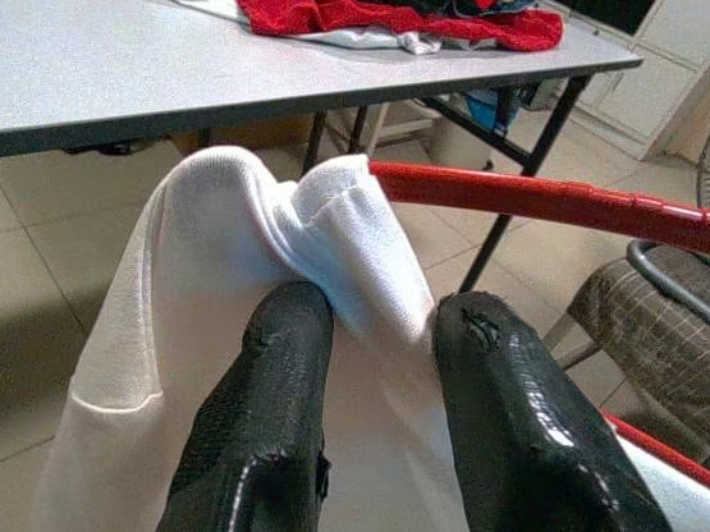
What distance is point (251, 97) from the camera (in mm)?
375

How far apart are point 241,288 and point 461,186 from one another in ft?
0.15

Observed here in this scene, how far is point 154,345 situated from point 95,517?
5.3 centimetres

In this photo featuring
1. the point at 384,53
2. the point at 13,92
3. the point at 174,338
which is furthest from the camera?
the point at 384,53

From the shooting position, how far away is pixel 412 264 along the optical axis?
9.6 centimetres

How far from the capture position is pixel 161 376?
120 mm

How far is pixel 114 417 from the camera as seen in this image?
114 mm

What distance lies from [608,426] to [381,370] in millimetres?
46

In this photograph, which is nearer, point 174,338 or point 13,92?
point 174,338

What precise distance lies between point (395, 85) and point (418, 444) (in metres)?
0.42

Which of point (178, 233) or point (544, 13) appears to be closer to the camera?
point (178, 233)

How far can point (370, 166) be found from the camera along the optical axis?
9.1 centimetres

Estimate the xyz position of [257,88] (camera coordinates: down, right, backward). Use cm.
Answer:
(-13.5, -7.4, -39.0)

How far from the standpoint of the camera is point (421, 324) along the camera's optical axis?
0.312ft

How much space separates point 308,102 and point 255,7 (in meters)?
0.15

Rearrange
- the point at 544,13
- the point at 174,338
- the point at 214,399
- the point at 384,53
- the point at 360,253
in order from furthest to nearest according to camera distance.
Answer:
1. the point at 544,13
2. the point at 384,53
3. the point at 174,338
4. the point at 360,253
5. the point at 214,399

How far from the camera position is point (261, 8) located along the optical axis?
488 millimetres

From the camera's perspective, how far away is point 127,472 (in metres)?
0.12

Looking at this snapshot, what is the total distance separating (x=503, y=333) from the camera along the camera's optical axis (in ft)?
0.25

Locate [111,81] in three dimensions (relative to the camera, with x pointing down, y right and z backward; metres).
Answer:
(-0.124, -0.163, -0.340)

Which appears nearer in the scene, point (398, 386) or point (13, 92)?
point (398, 386)

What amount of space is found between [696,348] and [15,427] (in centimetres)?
114.2

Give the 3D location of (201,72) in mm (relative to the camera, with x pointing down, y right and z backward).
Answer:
(-146, -116, -386)
